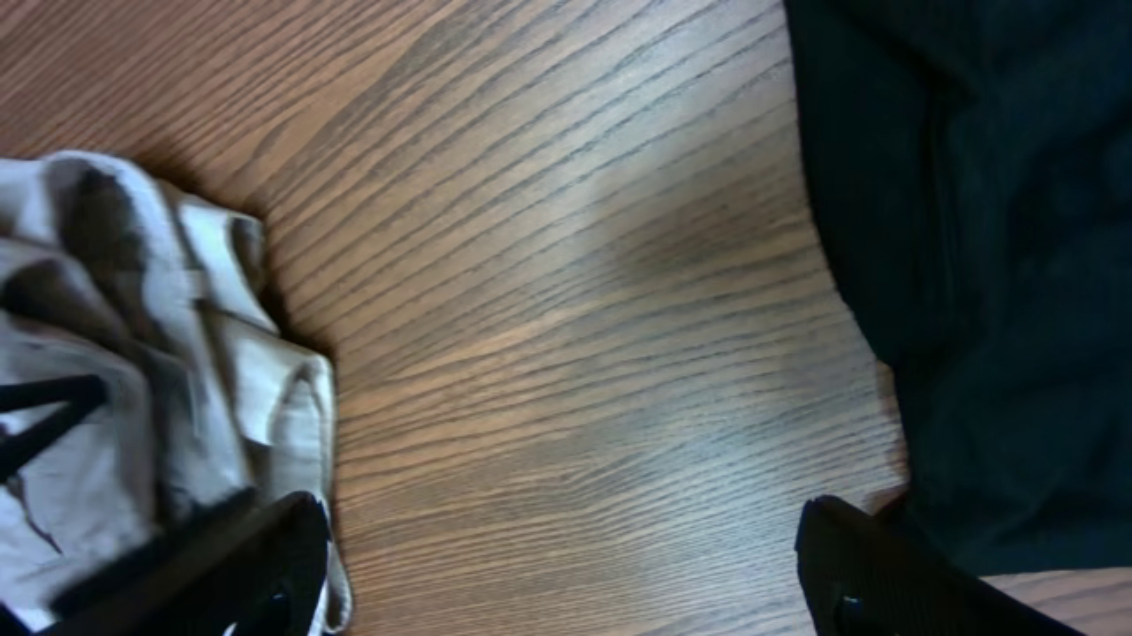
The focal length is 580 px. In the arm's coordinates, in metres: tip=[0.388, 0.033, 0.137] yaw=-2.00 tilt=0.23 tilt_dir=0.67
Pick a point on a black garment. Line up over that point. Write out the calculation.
Black garment: pixel (964, 96)
Where the gripper would land: (637, 289)
Gap right in the image ≈ 0.090 m
Gap up in the image ≈ 0.071 m
Image right, in the arm's axes = (cos(yaw), sin(yaw)) = (cos(-2.00), sin(-2.00)) = (-0.416, -0.909)
Image up, in the arm's axes = (-sin(yaw), cos(yaw)) = (0.909, -0.416)
Move = gap right · image right + gap up · image up = 0.090 · (-0.416, -0.909) + 0.071 · (0.909, -0.416) = (0.027, -0.111) m
Goal = tip + move = (0.388, 0.033) + (0.027, -0.111) = (0.415, -0.078) m
Distance to move = √(0.027² + (-0.111)²) = 0.114 m
Lined up already (within 0.02 m)? 0.114 ≥ 0.02, so no
